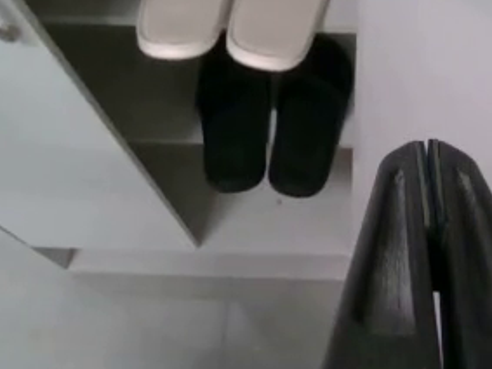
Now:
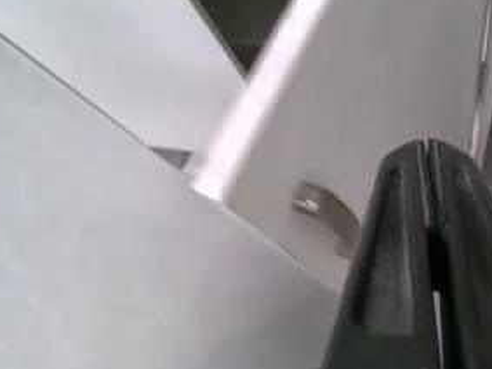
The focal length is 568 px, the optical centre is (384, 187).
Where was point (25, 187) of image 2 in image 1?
out of view
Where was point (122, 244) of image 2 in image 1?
out of view
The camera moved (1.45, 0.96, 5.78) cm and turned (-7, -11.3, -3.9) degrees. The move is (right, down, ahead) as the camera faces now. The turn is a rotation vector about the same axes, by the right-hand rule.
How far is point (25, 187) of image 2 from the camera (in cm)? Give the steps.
Same point in image 1: out of view, so can't triangulate
Depth ≈ 118.4 cm
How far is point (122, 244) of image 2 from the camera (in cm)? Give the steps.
Same point in image 1: out of view, so can't triangulate
Depth ≈ 113.3 cm
